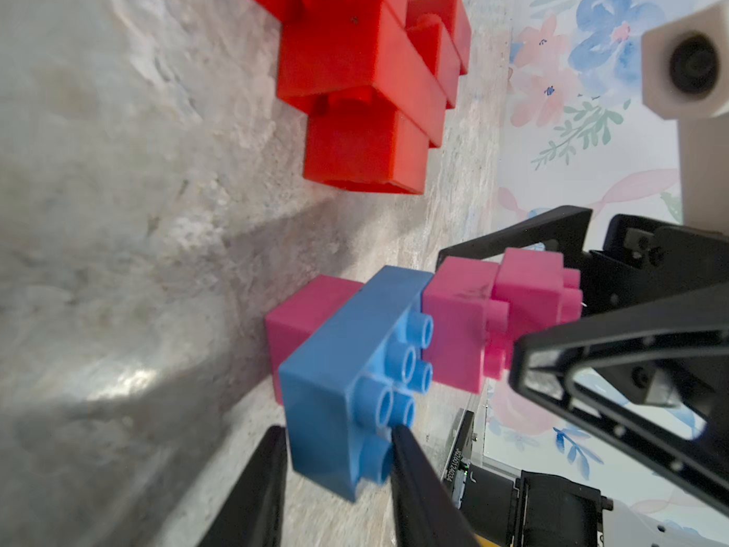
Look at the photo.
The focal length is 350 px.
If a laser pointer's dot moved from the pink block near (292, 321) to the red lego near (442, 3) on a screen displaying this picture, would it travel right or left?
right
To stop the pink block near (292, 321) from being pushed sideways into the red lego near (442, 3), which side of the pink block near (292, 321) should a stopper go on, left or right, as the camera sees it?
right
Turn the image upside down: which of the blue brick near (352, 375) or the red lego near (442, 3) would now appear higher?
the blue brick
